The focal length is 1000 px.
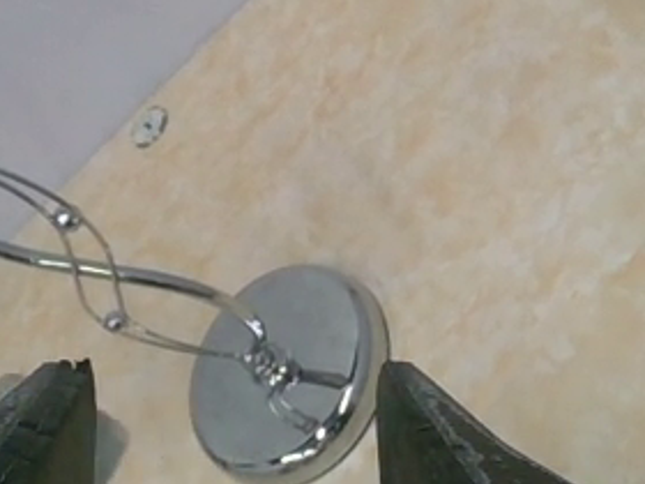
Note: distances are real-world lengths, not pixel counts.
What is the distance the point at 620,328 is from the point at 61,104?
1.762ft

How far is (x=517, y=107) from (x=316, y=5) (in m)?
0.235

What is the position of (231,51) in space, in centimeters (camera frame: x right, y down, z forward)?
(-7.9, -16.1, 84.5)

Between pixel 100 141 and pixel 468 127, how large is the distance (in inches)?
15.32

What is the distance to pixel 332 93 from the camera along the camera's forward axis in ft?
2.437

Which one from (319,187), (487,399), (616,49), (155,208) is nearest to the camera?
(487,399)

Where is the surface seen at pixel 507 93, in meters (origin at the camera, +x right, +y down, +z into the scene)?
(0.117, -0.095, 0.646)

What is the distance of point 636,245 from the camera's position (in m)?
0.544

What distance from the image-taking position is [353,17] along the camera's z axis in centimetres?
76.8

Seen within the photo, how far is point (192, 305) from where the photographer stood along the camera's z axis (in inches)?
28.76

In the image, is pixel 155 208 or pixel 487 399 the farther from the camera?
pixel 155 208

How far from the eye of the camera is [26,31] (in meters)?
0.809

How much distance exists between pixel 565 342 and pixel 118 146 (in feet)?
1.587

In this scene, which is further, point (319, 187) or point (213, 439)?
point (319, 187)

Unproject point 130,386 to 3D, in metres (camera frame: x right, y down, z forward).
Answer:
(-0.144, 0.107, 0.735)

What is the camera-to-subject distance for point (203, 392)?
655 millimetres

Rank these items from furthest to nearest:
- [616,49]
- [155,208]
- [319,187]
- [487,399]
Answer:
[155,208] > [319,187] > [616,49] > [487,399]

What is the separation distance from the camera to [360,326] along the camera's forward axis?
24.23 inches

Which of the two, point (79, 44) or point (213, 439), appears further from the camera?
point (79, 44)

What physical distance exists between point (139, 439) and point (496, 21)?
38.0 centimetres

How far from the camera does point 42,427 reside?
110 millimetres

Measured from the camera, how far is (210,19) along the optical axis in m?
0.868

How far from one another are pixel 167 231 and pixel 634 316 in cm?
39.0
